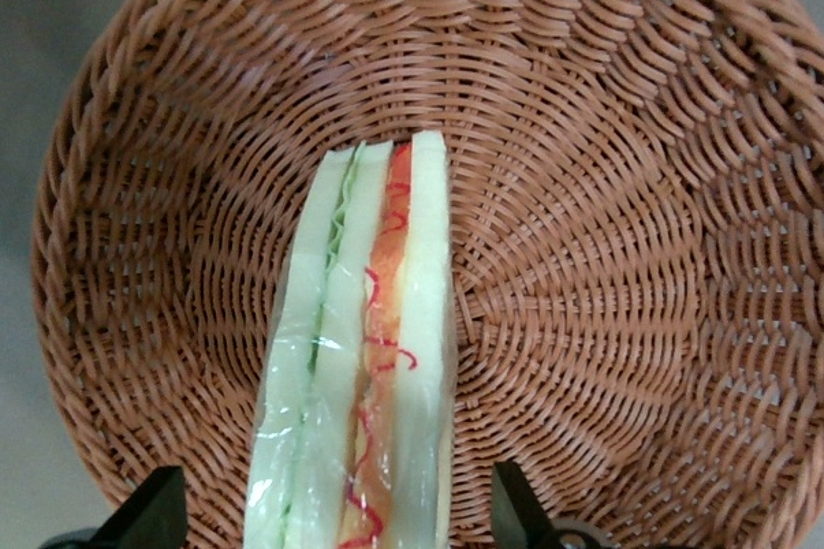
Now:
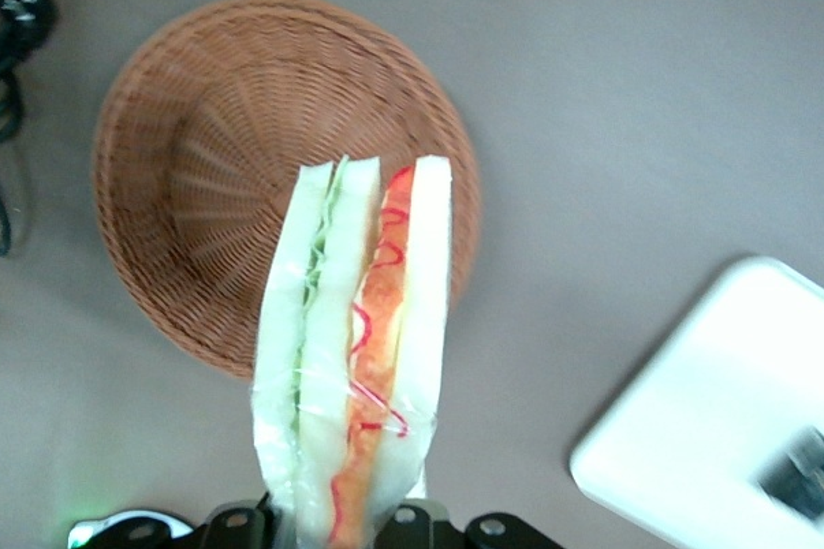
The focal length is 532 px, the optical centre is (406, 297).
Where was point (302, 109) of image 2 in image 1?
[524, 149]
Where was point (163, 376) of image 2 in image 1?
[68, 496]
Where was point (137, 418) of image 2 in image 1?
out of view
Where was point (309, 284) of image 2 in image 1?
moved
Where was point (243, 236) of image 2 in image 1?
hidden
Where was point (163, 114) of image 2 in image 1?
[251, 57]
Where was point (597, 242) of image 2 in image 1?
out of view
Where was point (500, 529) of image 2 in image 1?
on the gripper
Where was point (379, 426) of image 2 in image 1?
moved
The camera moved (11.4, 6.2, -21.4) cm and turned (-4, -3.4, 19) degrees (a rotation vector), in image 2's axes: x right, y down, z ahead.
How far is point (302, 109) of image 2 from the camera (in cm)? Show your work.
Match in image 1: (524, 149)
Lens distortion: small
Corrected for the turn = (524, 149) rotated by (4, 3.4, -19) degrees = (497, 70)
Parallax in x = 497 - 302 = 195 px
Pixels from centre = 497 - 406 = 91 px
Depth = (focal length * move right - pixels from centre * move ahead) / parallax = (532 * 11.4 - 91 * (-21.4)) / 195 = (6064.8 - (-1947.4)) / 195 = 8012.2 / 195 = 41.1 cm
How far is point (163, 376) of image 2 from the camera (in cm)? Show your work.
Match in image 1: (68, 496)
Lens distortion: small
Corrected for the turn = (68, 496) rotated by (4, 3.4, -19) degrees = (190, 537)
Parallax in y = 537 - 376 = 161 px
Pixels from centre = 537 - 297 = 240 px
Depth = (focal length * move down - pixels from centre * move ahead) / parallax = (532 * 6.2 - 240 * (-21.4)) / 161 = (3298.4 - (-5136)) / 161 = 8434.4 / 161 = 52.4 cm
